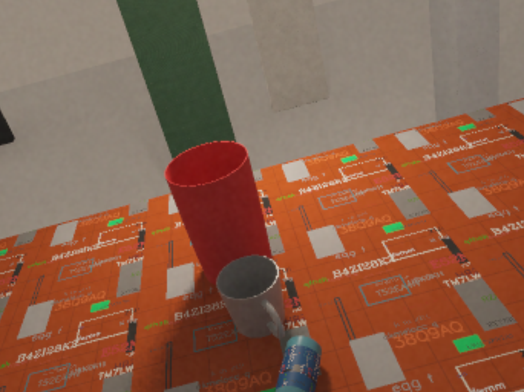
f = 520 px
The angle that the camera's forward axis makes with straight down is 58 deg.
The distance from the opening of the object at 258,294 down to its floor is 8.2 centimeters.
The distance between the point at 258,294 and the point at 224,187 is 16.1 centimeters.
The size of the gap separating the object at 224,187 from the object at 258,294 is 3.2 centimeters.
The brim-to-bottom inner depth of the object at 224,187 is 20.1 centimeters.
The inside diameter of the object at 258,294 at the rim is 8.8 centimeters.
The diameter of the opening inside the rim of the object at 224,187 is 13.0 centimeters.
